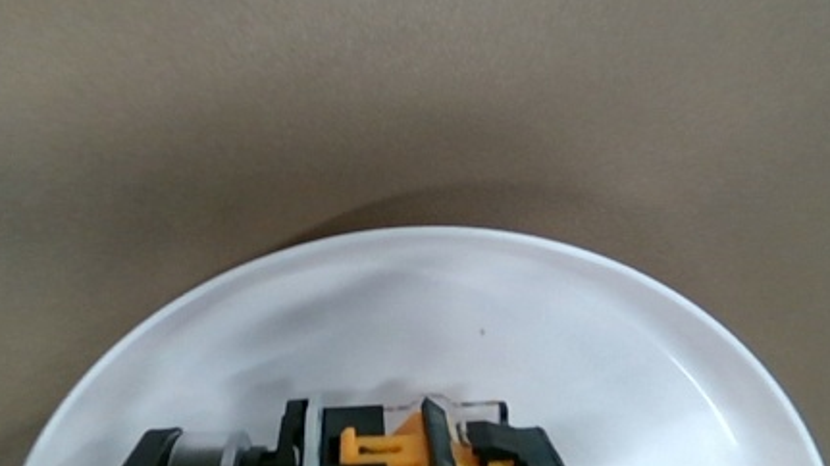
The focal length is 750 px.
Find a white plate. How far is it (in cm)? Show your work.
Pixel: (667, 422)
Edge pixels: (82, 382), (789, 403)
Size in pixels = sqrt((789 - 82)^2 + (403 - 382)^2) = 707 px
Actual size ≈ 14.5 cm
Depth = focal length * actual size / size in pixels = 750 * 14.5 / 707 = 15.4 cm
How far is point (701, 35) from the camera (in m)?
0.158
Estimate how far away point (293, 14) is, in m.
0.154
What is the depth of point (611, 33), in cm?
15.7
